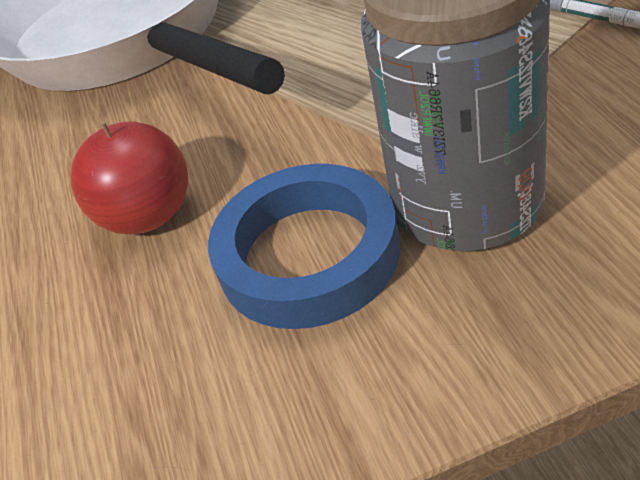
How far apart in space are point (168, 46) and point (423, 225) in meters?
0.255

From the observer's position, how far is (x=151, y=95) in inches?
23.28

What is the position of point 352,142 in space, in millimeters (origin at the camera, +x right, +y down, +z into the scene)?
(22, -65, 500)

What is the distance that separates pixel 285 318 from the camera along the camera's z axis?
393 mm

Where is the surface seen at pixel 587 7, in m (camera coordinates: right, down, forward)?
(0.192, -0.167, 0.536)

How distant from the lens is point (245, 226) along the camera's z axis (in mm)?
439

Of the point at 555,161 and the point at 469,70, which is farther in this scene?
the point at 555,161

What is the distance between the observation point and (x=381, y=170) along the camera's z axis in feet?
1.557

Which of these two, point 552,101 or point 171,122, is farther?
point 171,122

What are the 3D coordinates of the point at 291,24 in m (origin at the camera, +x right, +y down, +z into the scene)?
(-0.024, -0.180, 0.620)

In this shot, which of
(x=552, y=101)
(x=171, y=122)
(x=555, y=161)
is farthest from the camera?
(x=171, y=122)

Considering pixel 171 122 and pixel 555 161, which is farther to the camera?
pixel 171 122

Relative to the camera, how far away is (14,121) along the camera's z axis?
1.983 feet

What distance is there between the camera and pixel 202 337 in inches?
16.03

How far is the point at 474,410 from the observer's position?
34.5 cm

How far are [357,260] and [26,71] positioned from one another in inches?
13.89

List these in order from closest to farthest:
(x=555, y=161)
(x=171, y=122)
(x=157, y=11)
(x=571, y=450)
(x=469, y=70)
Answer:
(x=469, y=70)
(x=555, y=161)
(x=171, y=122)
(x=157, y=11)
(x=571, y=450)

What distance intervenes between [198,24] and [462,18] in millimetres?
360

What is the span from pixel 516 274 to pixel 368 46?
14.4cm

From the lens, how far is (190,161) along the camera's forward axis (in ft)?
1.708

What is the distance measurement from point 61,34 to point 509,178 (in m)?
0.479

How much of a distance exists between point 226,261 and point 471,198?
5.37 inches

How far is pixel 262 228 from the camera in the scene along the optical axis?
17.89 inches
